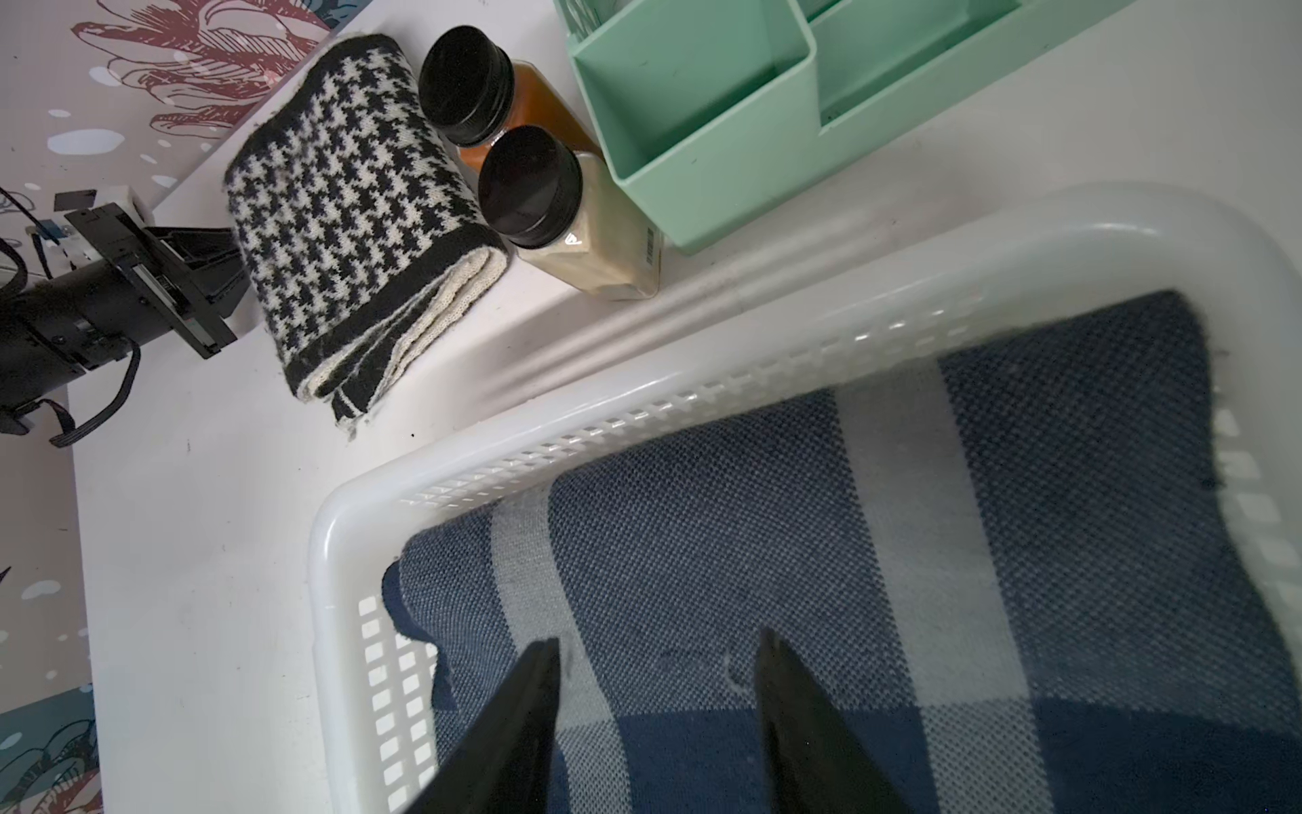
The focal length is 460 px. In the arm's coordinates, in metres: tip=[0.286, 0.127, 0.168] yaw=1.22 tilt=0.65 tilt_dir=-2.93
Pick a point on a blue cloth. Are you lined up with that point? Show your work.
Blue cloth: at (960, 518)
Spot straight below the gripper: (730, 569)
Offset right in the picture ≈ 0.069 m
Offset up in the picture ≈ 0.023 m
Picture right, in the arm's axes = (cos(yaw), sin(yaw)) = (cos(1.22), sin(1.22)) = (0.344, 0.939)
Picture up, in the arm's axes = (-sin(yaw), cos(yaw)) = (-0.939, 0.344)
Move = offset right × picture right + offset up × picture up = 0.069 × (0.344, 0.939) + 0.023 × (-0.939, 0.344) = (0.002, 0.073) m
New position = tip + move = (0.286, 0.127) + (0.002, 0.073) = (0.288, 0.200) m
Length of the move = √(0.002² + 0.073²) = 0.073 m
Lined up (within 0.02 m)? 0.073 ≥ 0.02, so no
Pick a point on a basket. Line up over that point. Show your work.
Basket: at (1100, 244)
Spot straight below the gripper: (730, 569)
Offset right in the picture ≈ 0.100 m
Offset up in the picture ≈ 0.092 m
Picture right, in the arm's axes = (cos(yaw), sin(yaw)) = (cos(1.22), sin(1.22)) = (0.344, 0.939)
Picture up, in the arm's axes = (-sin(yaw), cos(yaw)) = (-0.939, 0.344)
Move = offset right × picture right + offset up × picture up = 0.100 × (0.344, 0.939) + 0.092 × (-0.939, 0.344) = (-0.052, 0.126) m
New position = tip + move = (0.286, 0.127) + (-0.052, 0.126) = (0.234, 0.253) m
Length of the move = √((-0.052)² + 0.126²) = 0.136 m
Lined up before moving (within 0.02 m)? 0.136 ≥ 0.02, so no
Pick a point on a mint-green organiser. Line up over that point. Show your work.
Mint-green organiser: at (793, 108)
Spot straight below the gripper: (730, 569)
Offset right in the picture ≈ 0.022 m
Offset up in the picture ≈ 0.167 m
Picture right, in the arm's axes = (cos(yaw), sin(yaw)) = (cos(1.22), sin(1.22)) = (0.344, 0.939)
Picture up, in the arm's axes = (-sin(yaw), cos(yaw)) = (-0.939, 0.344)
Move = offset right × picture right + offset up × picture up = 0.022 × (0.344, 0.939) + 0.167 × (-0.939, 0.344) = (-0.149, 0.078) m
New position = tip + move = (0.286, 0.127) + (-0.149, 0.078) = (0.137, 0.205) m
Length of the move = √((-0.149)² + 0.078²) = 0.168 m
Lined up before moving (within 0.02 m)? 0.168 ≥ 0.02, so no
